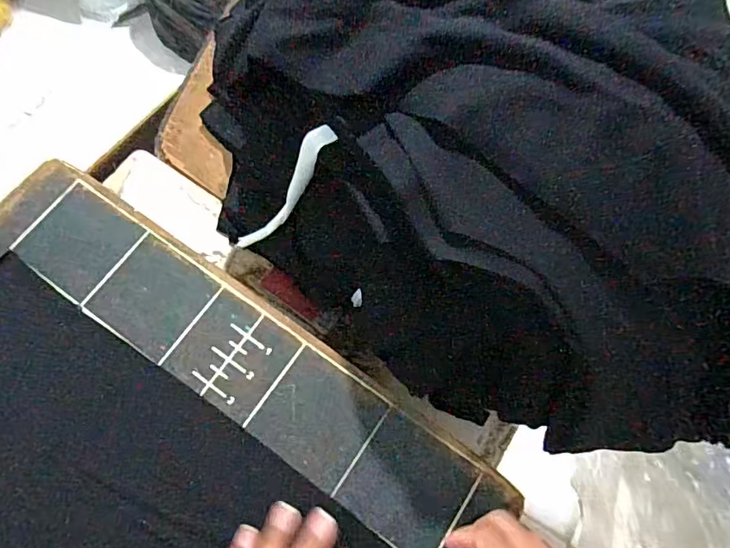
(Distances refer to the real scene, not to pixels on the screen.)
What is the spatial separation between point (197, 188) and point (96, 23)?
4.862 feet

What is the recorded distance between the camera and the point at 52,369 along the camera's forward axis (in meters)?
0.50

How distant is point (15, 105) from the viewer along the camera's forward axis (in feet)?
5.20

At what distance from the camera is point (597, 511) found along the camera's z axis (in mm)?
1273

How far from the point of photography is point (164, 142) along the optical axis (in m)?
0.68

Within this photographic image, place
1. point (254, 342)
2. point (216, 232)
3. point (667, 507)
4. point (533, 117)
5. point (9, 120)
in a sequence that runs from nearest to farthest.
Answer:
1. point (533, 117)
2. point (254, 342)
3. point (216, 232)
4. point (667, 507)
5. point (9, 120)

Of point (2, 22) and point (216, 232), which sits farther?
point (2, 22)

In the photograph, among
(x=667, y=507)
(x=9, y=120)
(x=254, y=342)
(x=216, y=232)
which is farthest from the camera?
(x=9, y=120)

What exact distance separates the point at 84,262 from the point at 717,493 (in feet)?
4.25

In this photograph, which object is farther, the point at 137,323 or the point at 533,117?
the point at 137,323

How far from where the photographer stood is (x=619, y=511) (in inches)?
51.25

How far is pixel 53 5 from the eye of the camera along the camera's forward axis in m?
1.68

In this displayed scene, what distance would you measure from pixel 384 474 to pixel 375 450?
22mm

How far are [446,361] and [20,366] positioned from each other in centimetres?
43.8

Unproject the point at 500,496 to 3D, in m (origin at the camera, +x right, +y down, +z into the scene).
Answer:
(0.121, 0.199, 0.455)

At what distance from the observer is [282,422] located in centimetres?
46.1

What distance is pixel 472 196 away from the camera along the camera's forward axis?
481 mm

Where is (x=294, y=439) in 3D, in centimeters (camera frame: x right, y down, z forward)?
(-6.6, 15.2, 45.7)

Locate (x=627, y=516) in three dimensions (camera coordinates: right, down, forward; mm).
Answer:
(663, 614, 1303)

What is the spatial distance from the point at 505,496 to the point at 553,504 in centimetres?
102.4

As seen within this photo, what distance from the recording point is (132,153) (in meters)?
0.67

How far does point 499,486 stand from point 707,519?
3.134ft

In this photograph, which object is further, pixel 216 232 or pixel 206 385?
pixel 216 232
